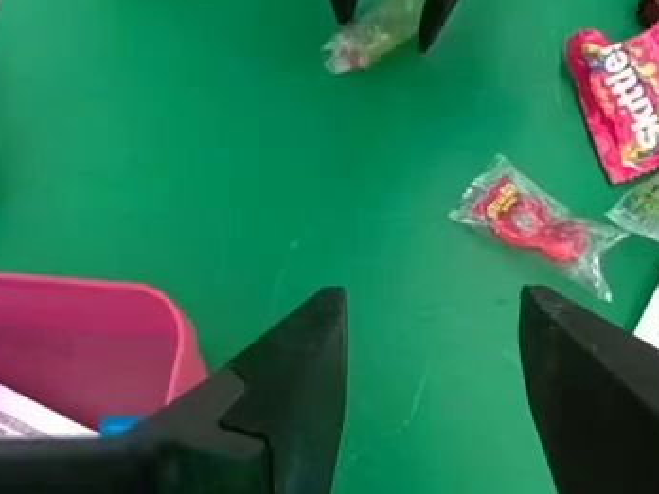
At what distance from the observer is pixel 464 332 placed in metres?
0.26

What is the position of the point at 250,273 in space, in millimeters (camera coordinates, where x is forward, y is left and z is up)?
(279, 34, -11)

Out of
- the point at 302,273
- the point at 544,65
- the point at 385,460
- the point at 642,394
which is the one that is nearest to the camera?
the point at 642,394

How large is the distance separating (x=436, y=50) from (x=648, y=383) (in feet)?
0.89

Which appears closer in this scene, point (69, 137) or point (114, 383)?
point (114, 383)

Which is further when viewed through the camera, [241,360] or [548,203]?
[548,203]

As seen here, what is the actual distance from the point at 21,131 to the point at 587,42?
0.28 metres

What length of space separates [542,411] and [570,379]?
0.01 meters

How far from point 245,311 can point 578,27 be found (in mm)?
225

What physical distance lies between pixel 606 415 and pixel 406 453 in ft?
0.61

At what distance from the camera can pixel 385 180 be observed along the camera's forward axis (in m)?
0.29

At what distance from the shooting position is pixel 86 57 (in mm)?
322

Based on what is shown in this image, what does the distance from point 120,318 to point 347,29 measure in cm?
17.8

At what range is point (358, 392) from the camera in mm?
260

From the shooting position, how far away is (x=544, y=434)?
98 millimetres

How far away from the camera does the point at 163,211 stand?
29.2cm

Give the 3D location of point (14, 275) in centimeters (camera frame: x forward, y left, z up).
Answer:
(21.1, 10.4, -0.9)

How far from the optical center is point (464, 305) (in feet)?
0.88

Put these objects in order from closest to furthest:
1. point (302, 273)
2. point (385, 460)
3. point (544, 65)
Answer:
1. point (385, 460)
2. point (302, 273)
3. point (544, 65)

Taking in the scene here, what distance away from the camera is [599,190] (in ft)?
0.93

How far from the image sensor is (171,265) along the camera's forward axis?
283 millimetres

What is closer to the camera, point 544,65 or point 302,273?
point 302,273

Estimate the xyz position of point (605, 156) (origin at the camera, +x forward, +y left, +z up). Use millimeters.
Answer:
(284, -133, 44)
